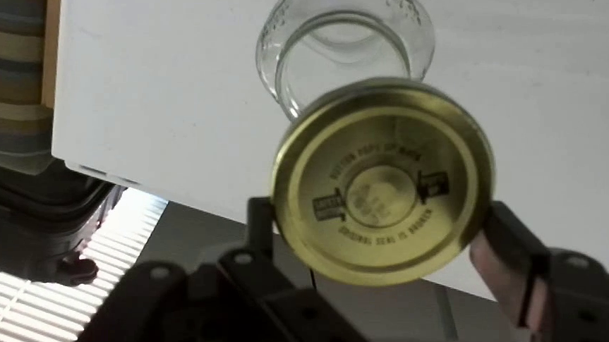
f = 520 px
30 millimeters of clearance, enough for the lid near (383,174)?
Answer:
No.
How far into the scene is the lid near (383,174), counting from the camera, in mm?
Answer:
149 millimeters.
